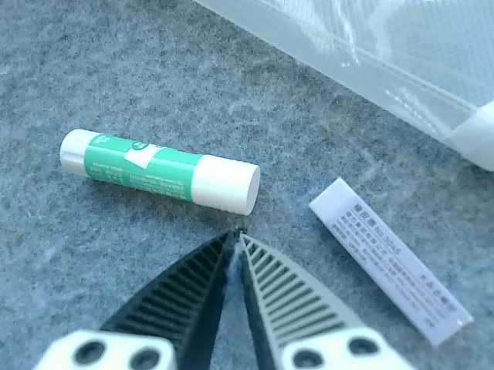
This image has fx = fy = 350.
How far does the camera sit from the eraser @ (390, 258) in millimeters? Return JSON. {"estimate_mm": 125}
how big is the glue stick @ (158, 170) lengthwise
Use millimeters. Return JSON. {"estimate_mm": 88}
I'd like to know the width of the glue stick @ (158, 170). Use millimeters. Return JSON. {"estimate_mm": 20}
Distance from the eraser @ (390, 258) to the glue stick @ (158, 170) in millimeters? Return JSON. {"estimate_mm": 94}
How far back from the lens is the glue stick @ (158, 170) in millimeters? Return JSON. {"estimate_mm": 142}
